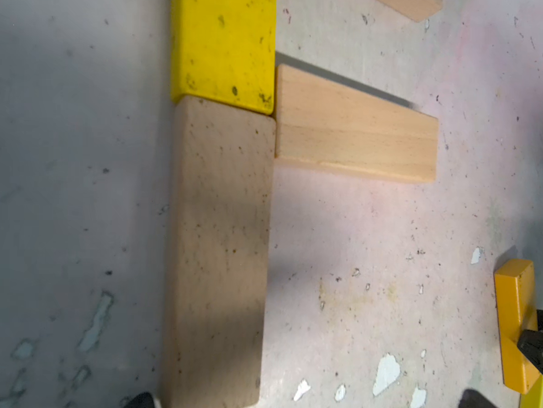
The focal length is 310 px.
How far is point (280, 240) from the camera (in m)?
0.119
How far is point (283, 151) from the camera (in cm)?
10.4
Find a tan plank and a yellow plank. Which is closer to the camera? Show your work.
Tan plank: at (223, 137), depth ≈ 9.2 cm
Yellow plank: at (537, 402), depth ≈ 24.6 cm
Compare the depths: 9.2 < 24.6
Closer to the camera: tan plank
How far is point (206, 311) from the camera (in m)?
0.091
